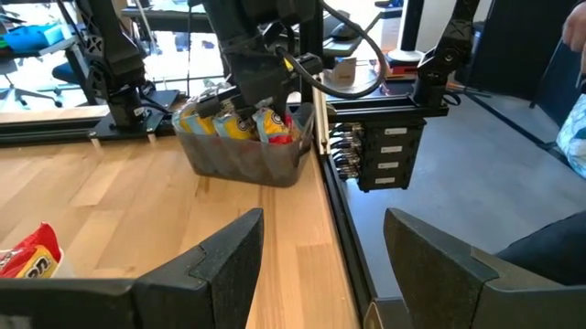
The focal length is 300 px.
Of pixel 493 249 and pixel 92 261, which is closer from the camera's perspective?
pixel 92 261

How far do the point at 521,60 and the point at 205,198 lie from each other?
2.884m

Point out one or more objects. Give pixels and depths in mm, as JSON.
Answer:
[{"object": "dark grey tray", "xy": [244, 164], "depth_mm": 442}]

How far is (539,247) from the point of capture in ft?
2.079

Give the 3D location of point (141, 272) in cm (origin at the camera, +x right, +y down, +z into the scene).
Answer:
(-17.7, 12.1, 33.7)

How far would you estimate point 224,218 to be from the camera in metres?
0.401

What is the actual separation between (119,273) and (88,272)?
37mm

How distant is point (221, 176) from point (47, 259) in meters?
0.255

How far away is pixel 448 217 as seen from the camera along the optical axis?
1.449 metres

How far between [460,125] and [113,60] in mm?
2301

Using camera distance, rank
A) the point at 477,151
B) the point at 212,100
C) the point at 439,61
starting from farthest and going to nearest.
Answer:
the point at 477,151
the point at 439,61
the point at 212,100

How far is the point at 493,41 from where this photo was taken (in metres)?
2.391

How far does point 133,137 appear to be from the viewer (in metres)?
0.562

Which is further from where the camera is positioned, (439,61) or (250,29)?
(439,61)

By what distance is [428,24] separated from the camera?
254.8cm

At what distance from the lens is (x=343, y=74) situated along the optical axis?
112.79 inches

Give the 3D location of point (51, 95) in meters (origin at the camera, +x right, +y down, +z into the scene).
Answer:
(-2.364, -0.700, 2.839)

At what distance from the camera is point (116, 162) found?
51.8cm
